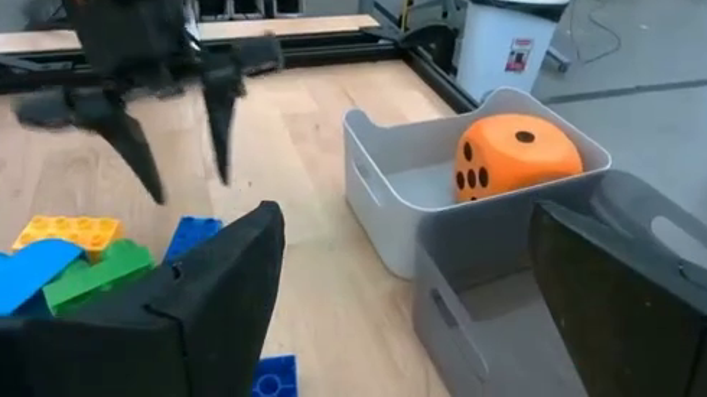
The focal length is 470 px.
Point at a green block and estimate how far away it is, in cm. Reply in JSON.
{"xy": [85, 280], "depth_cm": 29.7}
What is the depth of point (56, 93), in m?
0.31
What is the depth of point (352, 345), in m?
0.31
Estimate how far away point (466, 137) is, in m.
0.40
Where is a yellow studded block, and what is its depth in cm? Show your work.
Location: (91, 231)
Endpoints: (18, 235), (113, 241)
Size in the image = √((113 - 18)² + (241 - 235)²) = 95 px
Physical size ≈ 6.6 cm
Depth = focal length · physical size / size in the image = 470 · 6.6 / 95 = 32.7 cm
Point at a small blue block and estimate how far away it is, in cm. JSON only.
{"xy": [274, 374], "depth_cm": 26.8}
